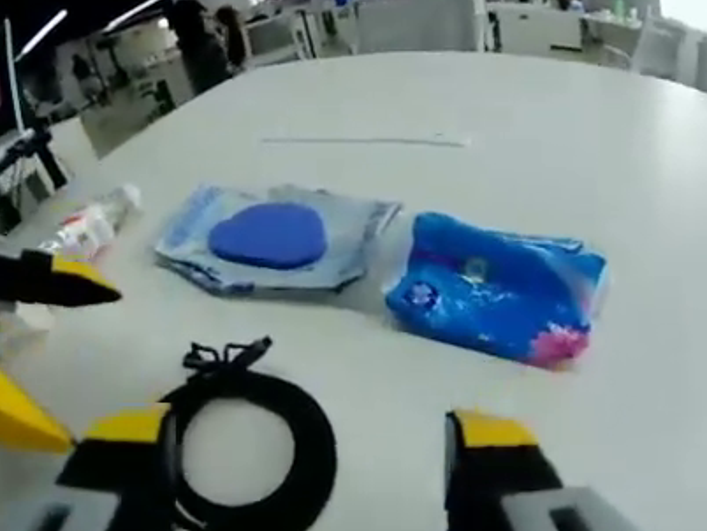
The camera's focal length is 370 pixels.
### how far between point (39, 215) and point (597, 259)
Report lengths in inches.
31.5 inches

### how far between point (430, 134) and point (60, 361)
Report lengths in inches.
18.6 inches

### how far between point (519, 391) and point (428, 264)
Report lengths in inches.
3.9 inches

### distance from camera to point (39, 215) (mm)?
500 millimetres

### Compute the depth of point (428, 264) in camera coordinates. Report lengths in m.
0.238 metres

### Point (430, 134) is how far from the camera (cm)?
43.8 centimetres

